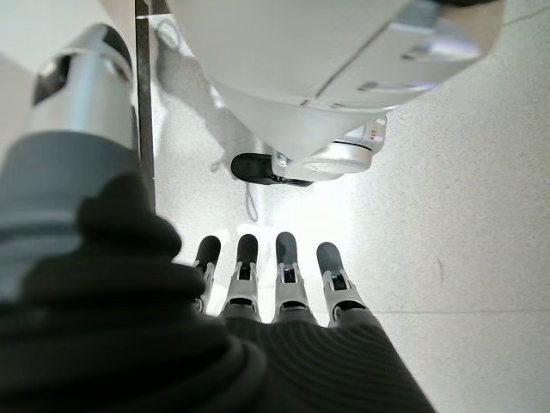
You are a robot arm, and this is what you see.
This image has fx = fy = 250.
Does the pale floor @ (464, 216) fall at a range of less than 210mm from the camera? True or false? false
Does pixel (149, 45) fall at a range of less than 910mm from the camera? True or false? true
Does pixel (482, 346) fall at a range of less than 200mm from the camera? True or false? false
Does pixel (503, 295) fall at a range of less than 900mm from the camera? True or false? true
Does pixel (516, 342) fall at a range of less than 300mm from the camera? True or false? false
Does pixel (394, 286) fall at a range of less than 200mm from the camera? True or false? false
I'm checking: pixel (412, 358) further than 300mm from the camera? True or false? true
